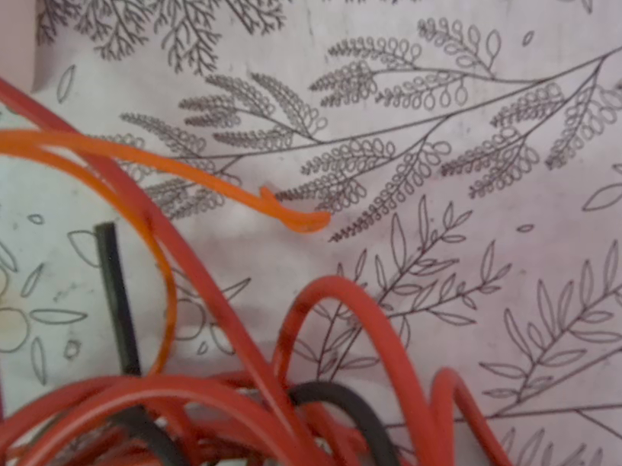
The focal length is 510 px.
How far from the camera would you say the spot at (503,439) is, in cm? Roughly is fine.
9 centimeters
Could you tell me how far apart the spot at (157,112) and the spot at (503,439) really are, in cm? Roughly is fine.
9 centimeters
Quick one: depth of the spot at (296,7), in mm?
106 millimeters
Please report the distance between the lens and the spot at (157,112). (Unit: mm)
110 millimeters
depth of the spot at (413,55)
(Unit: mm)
100 millimeters
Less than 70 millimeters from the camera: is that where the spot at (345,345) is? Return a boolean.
False
